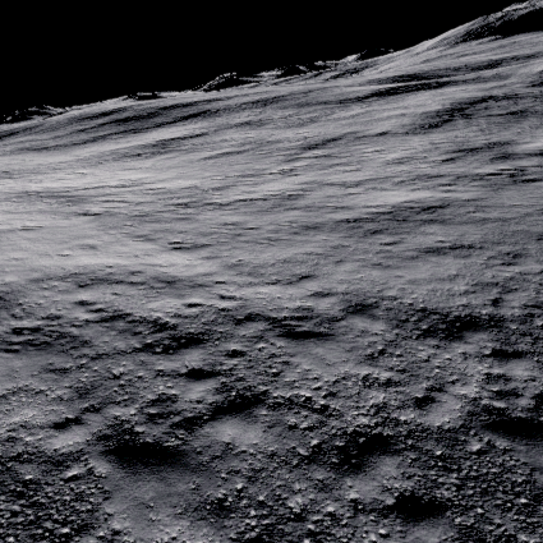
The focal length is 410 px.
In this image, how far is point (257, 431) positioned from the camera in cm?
619

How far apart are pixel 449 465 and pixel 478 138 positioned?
2540 centimetres

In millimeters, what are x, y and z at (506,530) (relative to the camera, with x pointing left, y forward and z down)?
(-2876, 4882, 3190)

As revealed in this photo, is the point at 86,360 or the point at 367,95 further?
the point at 367,95

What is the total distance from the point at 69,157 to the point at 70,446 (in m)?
47.3

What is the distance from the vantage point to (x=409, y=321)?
9.12 m

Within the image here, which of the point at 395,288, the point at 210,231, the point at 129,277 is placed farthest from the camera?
the point at 210,231

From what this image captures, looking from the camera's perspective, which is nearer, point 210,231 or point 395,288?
point 395,288

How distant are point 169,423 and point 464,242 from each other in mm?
10360

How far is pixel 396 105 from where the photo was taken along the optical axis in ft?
145

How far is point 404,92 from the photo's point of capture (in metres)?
55.9

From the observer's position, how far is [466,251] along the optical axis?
481 inches

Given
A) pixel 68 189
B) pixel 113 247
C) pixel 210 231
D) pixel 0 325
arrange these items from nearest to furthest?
pixel 0 325 → pixel 113 247 → pixel 210 231 → pixel 68 189

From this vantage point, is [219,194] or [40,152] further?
[40,152]

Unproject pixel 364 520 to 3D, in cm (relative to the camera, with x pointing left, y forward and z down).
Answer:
(-118, 496, 316)

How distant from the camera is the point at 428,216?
1503cm

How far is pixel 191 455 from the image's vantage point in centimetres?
578

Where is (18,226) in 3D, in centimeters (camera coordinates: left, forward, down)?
(997, 1581, -172)

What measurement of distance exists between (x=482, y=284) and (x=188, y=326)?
23.8ft

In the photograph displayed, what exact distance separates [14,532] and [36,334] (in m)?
4.67

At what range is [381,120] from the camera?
37.3 metres

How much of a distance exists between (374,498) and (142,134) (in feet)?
199

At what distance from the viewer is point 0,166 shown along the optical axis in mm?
44373
